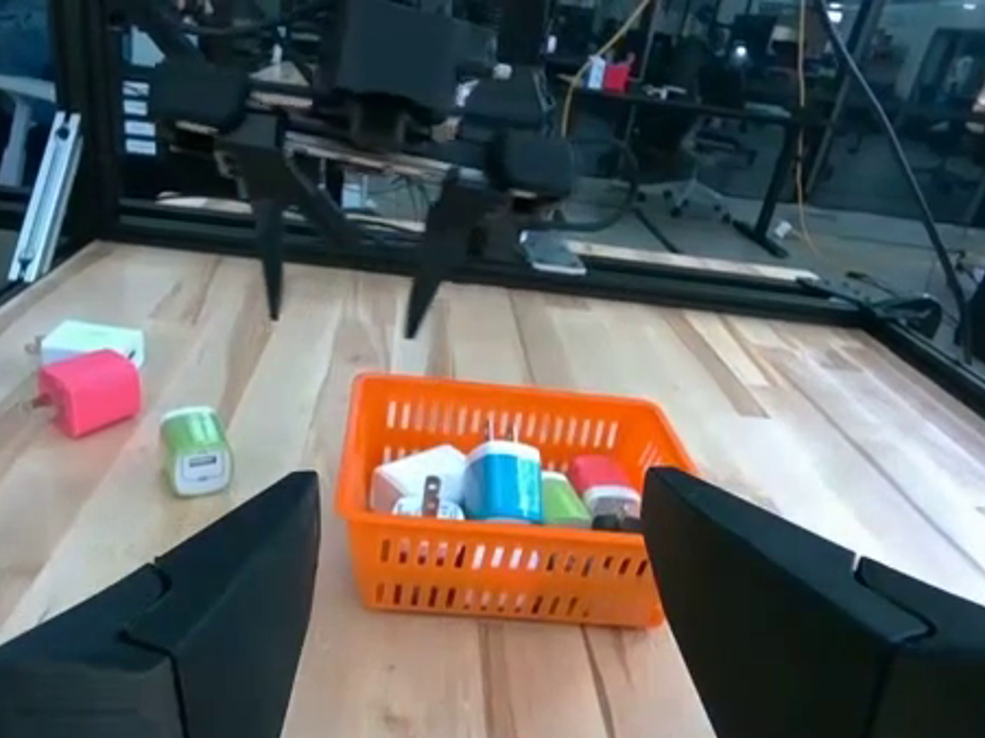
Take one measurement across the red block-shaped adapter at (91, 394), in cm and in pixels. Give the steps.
Actual size ≈ 3.9 cm
Edges: (79, 357), (103, 427)
Apparent size = √((103 − 79)² + (427 − 357)²) = 74 px
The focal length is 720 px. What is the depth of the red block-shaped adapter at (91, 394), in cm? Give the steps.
Distance = focal length × actual size ÷ apparent size = 720 × 3.9 ÷ 74 = 37.9 cm
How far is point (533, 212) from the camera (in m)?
0.34
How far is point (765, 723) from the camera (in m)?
0.08
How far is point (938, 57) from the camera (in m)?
3.89
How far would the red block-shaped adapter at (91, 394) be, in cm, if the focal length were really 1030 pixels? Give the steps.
Distance = focal length × actual size ÷ apparent size = 1030 × 3.9 ÷ 74 = 54.3 cm
